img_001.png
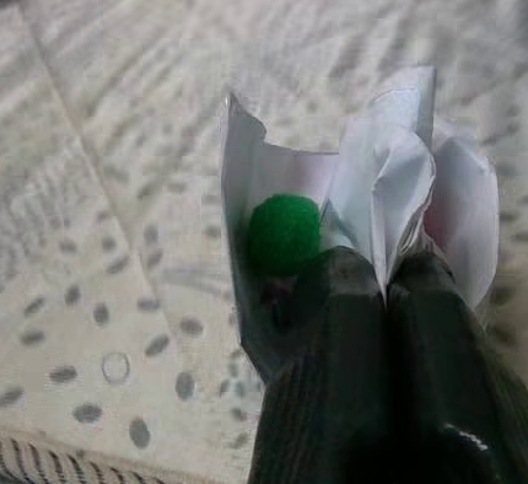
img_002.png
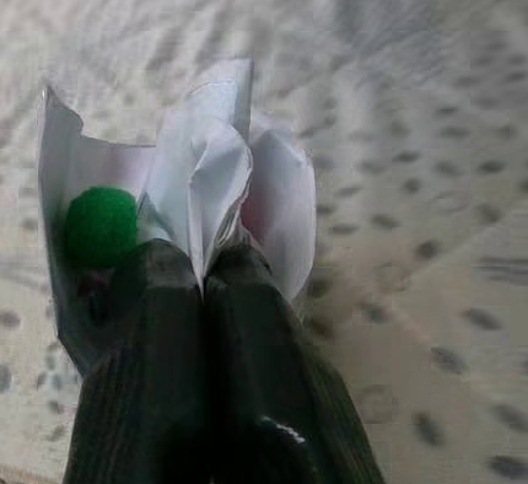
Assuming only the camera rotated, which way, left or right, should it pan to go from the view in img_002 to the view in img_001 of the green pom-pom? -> left
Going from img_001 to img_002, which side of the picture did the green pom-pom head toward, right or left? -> left
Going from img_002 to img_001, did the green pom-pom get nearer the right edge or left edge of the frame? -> right edge
